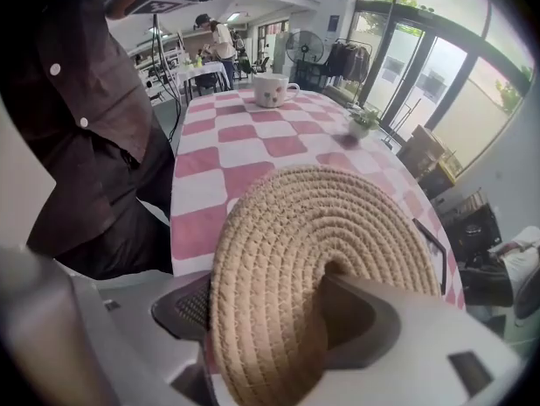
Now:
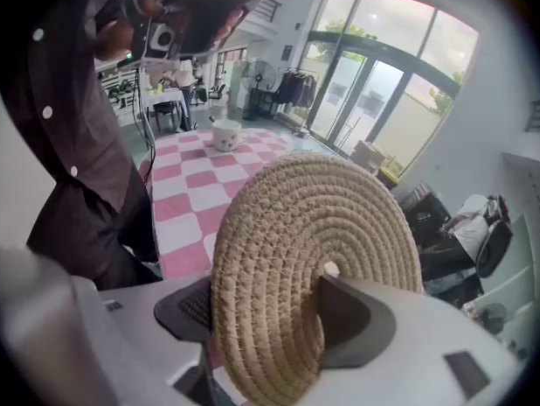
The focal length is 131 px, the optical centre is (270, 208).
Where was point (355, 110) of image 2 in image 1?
[414, 90]
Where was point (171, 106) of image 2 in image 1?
[214, 80]
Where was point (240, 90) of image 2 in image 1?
[285, 62]
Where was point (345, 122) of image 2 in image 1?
[403, 103]
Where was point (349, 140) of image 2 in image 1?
[407, 123]
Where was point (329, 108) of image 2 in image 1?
[385, 85]
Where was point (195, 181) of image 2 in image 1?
[229, 135]
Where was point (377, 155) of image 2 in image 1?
[437, 146]
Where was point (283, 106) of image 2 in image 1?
[333, 79]
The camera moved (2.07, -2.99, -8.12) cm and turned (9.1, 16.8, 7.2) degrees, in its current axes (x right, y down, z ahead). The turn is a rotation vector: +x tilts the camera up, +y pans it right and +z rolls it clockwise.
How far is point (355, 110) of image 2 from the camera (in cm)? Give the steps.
Match in image 1: (414, 90)
Lens distortion: too large to triangulate
Estimated depth ≈ 221.4 cm
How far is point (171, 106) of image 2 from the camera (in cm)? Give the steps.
Match in image 1: (214, 80)
Lens distortion: too large to triangulate
Estimated depth ≈ 232.0 cm
